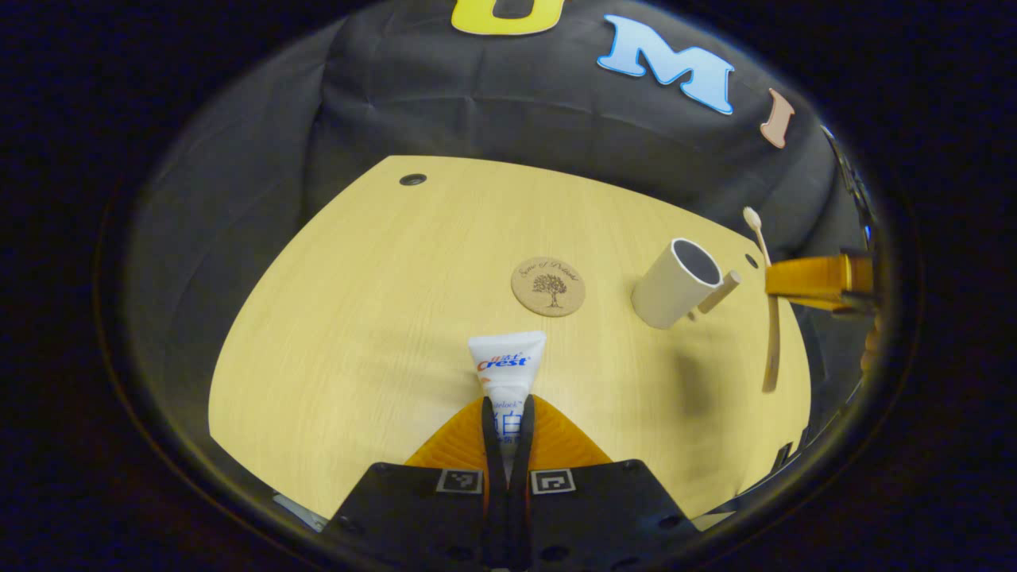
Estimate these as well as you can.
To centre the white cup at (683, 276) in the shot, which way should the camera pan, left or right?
right
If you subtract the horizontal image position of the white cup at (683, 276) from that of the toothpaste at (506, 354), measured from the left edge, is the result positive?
no
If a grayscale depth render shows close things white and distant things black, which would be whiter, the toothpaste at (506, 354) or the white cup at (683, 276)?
the toothpaste
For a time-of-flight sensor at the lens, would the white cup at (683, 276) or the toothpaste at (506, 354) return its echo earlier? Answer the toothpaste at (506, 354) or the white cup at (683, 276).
the toothpaste
